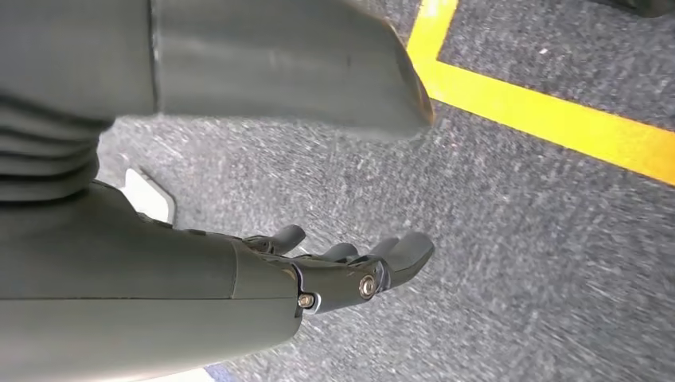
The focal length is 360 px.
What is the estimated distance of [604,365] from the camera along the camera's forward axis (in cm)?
46.6

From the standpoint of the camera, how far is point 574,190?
18.03 inches

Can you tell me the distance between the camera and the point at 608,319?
45.7 cm

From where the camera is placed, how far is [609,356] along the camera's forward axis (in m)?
0.462

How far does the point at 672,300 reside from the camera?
0.422 metres

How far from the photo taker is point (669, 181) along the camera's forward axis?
408 millimetres
